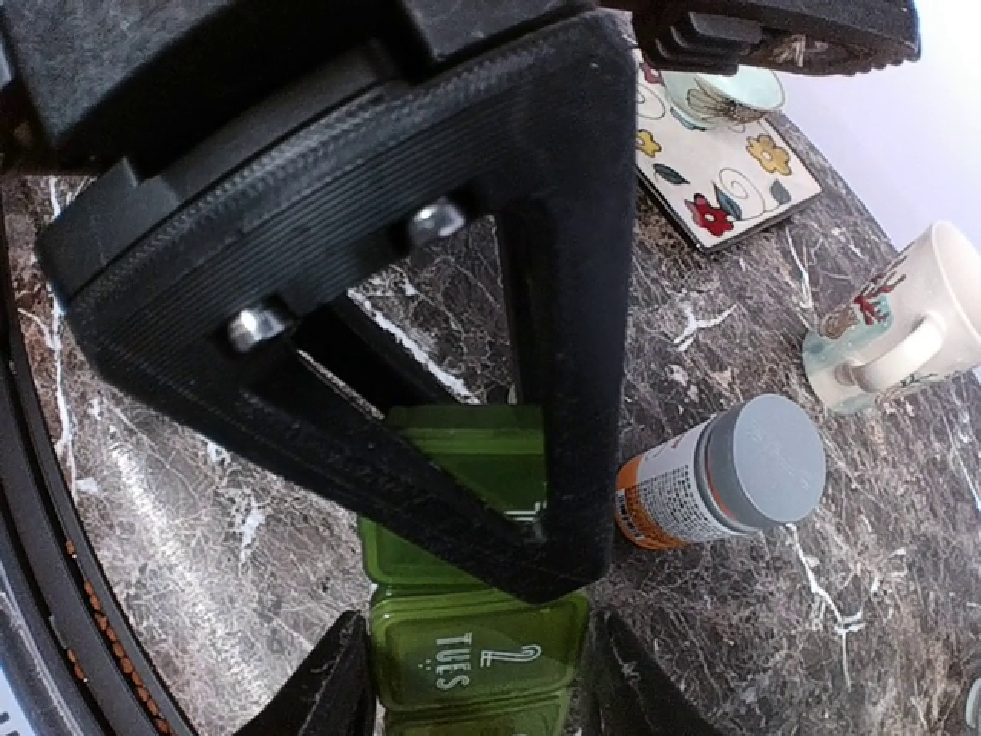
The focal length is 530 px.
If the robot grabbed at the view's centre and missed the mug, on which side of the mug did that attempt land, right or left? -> left
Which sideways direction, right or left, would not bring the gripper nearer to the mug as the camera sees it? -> left
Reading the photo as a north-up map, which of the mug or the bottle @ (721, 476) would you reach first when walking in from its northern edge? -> the mug
